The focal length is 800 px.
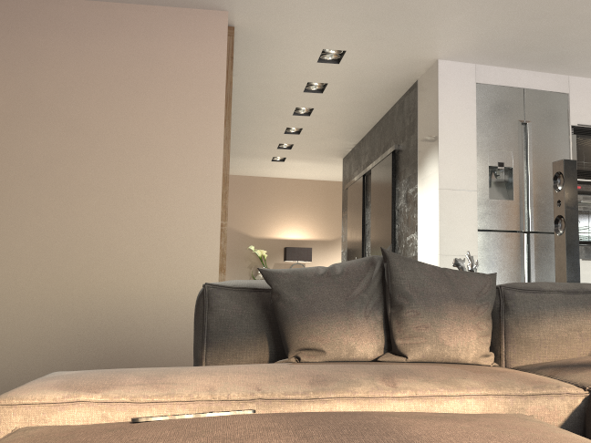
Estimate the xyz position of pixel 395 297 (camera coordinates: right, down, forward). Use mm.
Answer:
(329, 251, 2644)

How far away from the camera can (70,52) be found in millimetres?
5206

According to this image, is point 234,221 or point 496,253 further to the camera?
point 234,221

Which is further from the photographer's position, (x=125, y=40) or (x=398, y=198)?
(x=398, y=198)

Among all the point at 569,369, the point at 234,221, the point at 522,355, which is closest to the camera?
the point at 569,369

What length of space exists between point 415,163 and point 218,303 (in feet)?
13.9

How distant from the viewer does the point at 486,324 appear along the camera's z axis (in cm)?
271

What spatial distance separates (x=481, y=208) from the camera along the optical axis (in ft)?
20.3

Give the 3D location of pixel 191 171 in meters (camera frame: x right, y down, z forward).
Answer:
(-0.65, -0.32, 5.21)

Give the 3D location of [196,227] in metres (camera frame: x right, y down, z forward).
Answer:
(-0.62, 0.03, 5.18)

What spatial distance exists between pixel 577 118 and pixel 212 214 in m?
3.25

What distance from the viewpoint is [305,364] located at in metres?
2.47

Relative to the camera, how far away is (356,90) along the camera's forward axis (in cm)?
723

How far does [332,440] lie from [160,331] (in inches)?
163

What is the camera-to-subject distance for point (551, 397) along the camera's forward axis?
2145mm

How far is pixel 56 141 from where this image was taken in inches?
203

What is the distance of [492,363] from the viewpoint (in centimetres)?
269

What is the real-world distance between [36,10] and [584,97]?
4259 mm

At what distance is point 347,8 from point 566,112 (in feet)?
7.78

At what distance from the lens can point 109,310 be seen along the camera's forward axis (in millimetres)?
5082

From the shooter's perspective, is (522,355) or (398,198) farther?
(398,198)

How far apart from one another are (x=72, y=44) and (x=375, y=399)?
3.83 m

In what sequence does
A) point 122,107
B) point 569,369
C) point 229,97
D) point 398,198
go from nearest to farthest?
point 569,369 → point 122,107 → point 229,97 → point 398,198
